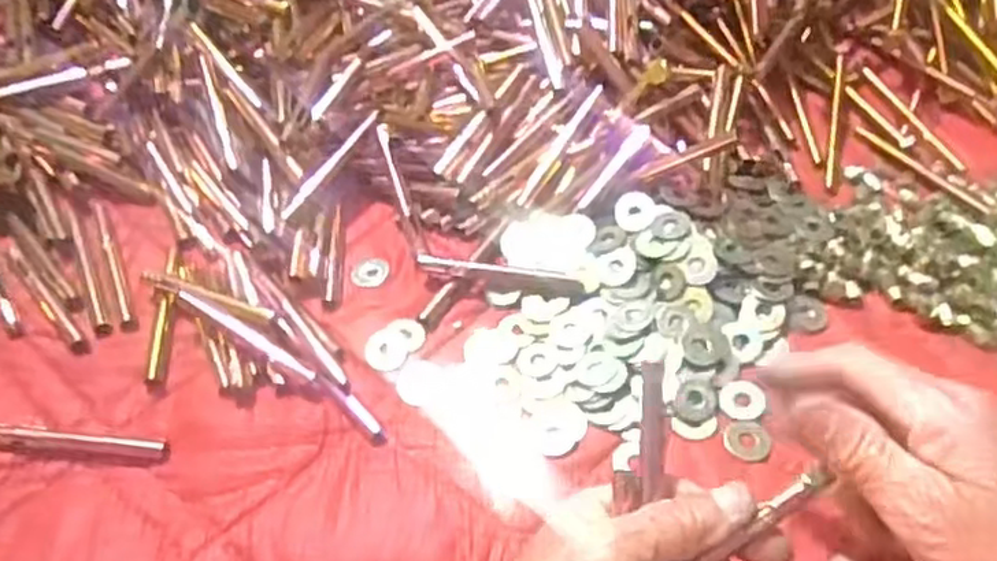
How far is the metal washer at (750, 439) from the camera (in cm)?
41.4
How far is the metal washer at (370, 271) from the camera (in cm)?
48.6
